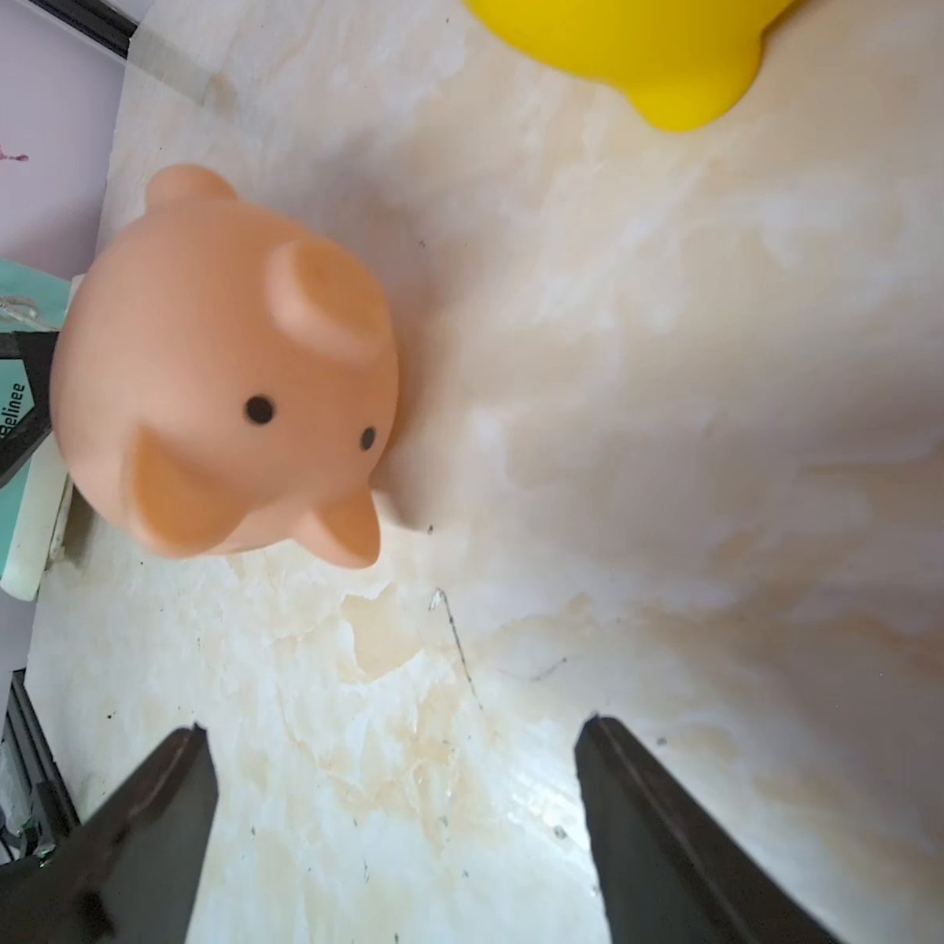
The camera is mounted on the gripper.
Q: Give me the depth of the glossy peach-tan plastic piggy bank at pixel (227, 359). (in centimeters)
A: The depth is 13.4 cm.
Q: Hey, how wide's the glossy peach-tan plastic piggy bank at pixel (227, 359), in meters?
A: 0.097 m
